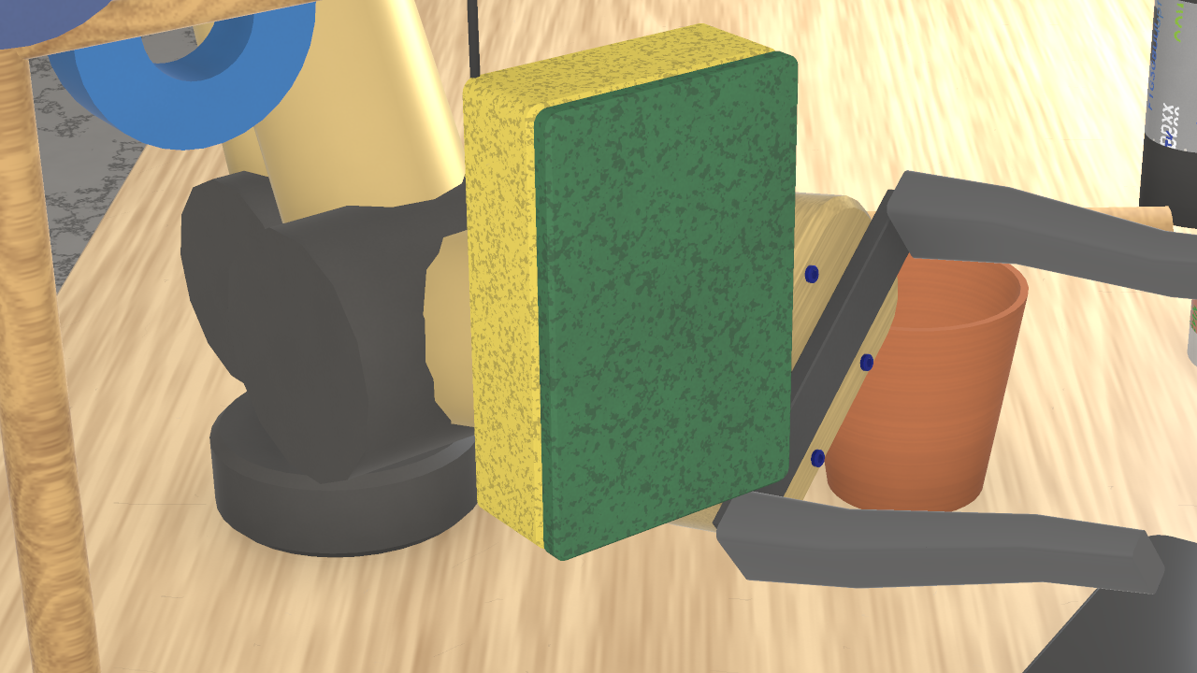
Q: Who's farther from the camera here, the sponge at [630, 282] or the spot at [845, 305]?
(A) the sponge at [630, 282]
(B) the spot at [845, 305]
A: B
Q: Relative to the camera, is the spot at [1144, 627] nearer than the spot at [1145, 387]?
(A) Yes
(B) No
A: A
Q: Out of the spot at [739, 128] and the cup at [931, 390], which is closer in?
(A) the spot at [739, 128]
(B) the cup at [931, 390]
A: A
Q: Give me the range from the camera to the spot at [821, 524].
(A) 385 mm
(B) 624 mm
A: B
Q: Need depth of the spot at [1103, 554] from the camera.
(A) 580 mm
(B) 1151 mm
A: A
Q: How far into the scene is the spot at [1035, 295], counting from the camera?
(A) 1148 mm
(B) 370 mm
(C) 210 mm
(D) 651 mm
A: A
